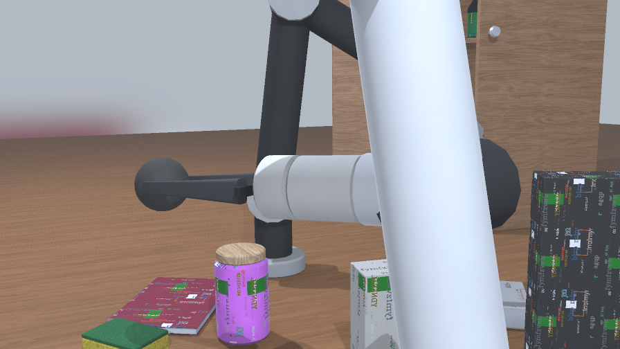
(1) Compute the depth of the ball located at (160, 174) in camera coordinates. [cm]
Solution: 56.6 centimeters
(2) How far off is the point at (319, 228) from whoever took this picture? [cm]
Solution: 157.0 centimeters
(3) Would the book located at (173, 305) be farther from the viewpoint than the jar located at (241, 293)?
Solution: Yes
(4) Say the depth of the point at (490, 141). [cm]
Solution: 46.9 centimeters
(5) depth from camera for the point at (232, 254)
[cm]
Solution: 84.6 centimeters
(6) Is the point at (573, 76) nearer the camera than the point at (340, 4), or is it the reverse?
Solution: The point at (340, 4)
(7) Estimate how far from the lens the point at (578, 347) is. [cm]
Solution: 64.8 centimeters
